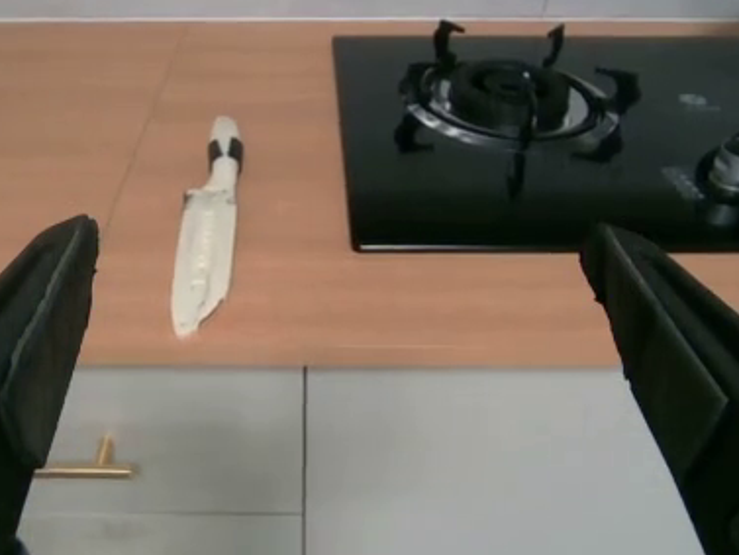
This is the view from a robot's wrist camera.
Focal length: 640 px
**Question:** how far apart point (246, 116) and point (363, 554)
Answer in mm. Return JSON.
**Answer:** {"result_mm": 487}

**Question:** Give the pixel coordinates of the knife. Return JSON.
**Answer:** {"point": [206, 253]}

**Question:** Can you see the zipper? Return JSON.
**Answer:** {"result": false}

